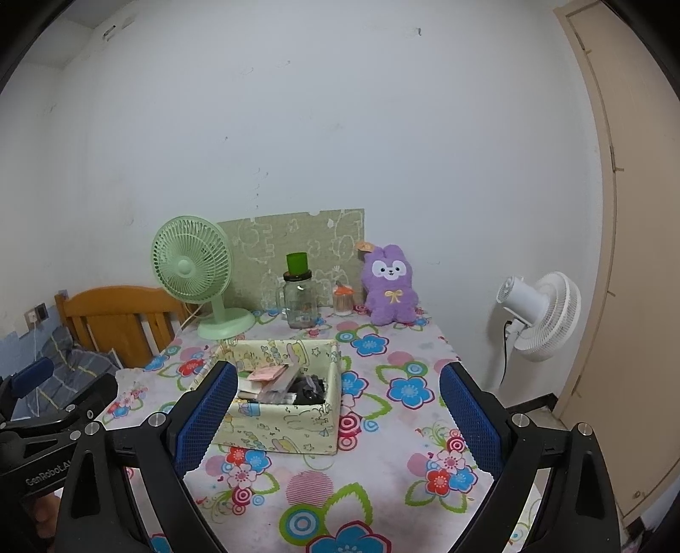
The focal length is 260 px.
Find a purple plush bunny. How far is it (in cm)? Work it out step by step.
Pixel: (386, 277)
Endpoints: (366, 289), (411, 282)
Apparent span = √((411 - 366)² + (289 - 282)²) = 46 px
Real span ≈ 12.0 cm
Depth = focal length × real span / apparent span = 260 × 12.0 / 46 = 67.8 cm
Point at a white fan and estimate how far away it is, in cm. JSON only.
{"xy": [546, 309], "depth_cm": 58.8}
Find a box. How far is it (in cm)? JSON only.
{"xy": [287, 429], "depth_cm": 28.3}
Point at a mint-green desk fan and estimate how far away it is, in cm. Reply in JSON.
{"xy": [190, 252], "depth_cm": 51.1}
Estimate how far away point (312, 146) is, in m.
0.648
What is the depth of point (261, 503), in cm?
22.6
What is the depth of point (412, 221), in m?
0.722
